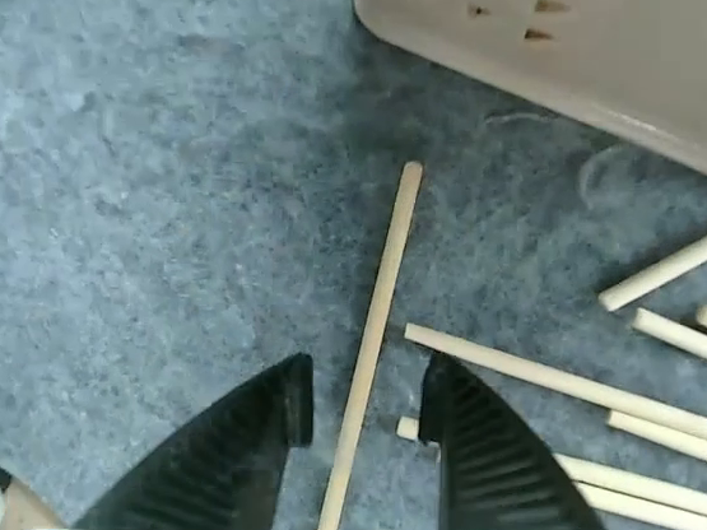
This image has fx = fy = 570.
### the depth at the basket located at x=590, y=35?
12.5 centimetres.

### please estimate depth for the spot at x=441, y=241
17.0 centimetres.

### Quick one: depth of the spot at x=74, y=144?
18.8 centimetres.

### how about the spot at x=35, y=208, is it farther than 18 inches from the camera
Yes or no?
No.

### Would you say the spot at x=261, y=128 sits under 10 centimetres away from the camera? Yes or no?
No.

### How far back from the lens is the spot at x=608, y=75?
13.9 centimetres.

